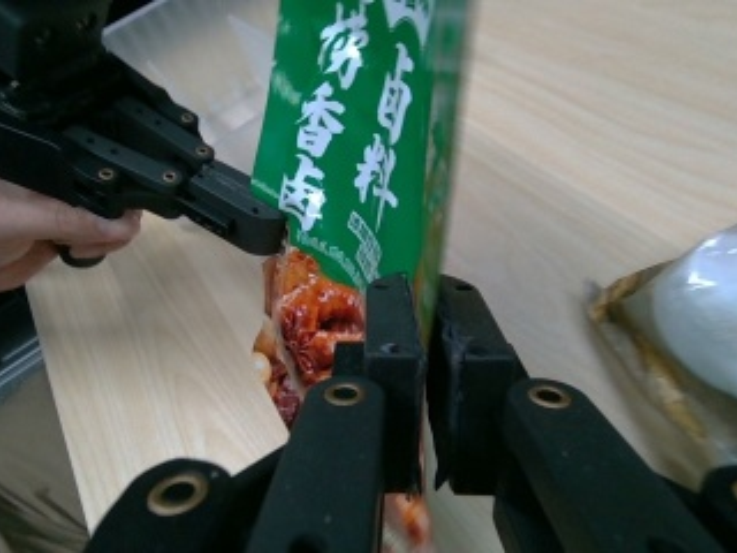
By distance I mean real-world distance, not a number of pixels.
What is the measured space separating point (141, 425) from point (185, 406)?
0.084 ft

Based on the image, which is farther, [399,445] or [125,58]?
[125,58]

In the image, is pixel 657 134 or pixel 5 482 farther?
pixel 5 482

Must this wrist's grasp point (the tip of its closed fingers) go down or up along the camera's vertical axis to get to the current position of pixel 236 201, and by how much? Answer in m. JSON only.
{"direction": "up", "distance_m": 0.036}

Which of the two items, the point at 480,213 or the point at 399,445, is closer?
the point at 399,445

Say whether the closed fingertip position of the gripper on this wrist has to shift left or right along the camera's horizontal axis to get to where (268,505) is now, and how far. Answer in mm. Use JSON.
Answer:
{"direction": "left", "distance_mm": 19}

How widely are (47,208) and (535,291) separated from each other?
22.7 cm

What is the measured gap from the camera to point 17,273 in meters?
0.254

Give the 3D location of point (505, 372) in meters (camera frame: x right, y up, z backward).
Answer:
(0.020, -0.014, -0.073)

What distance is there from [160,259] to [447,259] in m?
0.198

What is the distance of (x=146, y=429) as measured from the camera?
0.864 feet

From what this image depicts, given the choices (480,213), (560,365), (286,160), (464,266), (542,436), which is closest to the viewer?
(542,436)

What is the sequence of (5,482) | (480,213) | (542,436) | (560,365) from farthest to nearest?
(5,482), (480,213), (560,365), (542,436)

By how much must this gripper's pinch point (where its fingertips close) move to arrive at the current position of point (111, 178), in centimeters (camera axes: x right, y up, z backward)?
(-10.6, 4.4, -7.7)

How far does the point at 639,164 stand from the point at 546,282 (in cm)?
9.7

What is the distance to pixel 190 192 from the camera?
20.1cm

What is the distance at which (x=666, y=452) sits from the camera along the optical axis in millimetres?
193

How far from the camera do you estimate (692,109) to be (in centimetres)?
29.7

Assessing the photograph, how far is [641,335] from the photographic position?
0.685ft

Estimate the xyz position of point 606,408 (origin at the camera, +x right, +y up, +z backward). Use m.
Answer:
(0.100, -0.056, -0.209)

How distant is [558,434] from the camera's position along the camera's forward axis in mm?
60

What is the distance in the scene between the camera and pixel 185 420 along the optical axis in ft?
0.853

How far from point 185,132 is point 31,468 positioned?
1.025 ft

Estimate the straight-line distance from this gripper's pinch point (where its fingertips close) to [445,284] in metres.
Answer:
0.013

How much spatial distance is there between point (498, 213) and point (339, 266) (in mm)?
142

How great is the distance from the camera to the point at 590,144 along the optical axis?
302mm

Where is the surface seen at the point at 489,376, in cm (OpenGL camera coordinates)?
(1.8, -1.5, -7.3)
